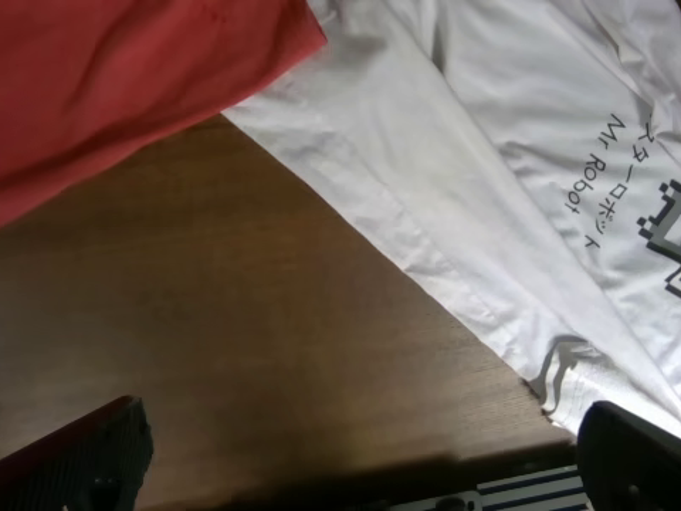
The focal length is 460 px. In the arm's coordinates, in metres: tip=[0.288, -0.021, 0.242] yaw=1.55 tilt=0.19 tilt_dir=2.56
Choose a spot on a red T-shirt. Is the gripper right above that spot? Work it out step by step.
Red T-shirt: at (60, 80)
Where the gripper would land: (330, 210)
Gap right in the picture ~ -0.176 m
Gap up in the picture ~ 0.090 m
Picture right, in the arm's axes = (cos(yaw), sin(yaw)) = (cos(1.55), sin(1.55)) = (0.021, 1.000)
Picture up, in the arm's axes = (-sin(yaw), cos(yaw)) = (-1.000, 0.021)
Move = gap right * picture right + gap up * picture up = -0.176 * (0.021, 1.000) + 0.090 * (-1.000, 0.021) = (-0.094, -0.174) m
Target = tip + move = (0.288, -0.021) + (-0.094, -0.174) = (0.194, -0.195) m
Distance to move = sqrt((-0.094)**2 + (-0.174)**2) = 0.198 m
Lined up (within 0.02 m)? 0.198 >= 0.02, so no
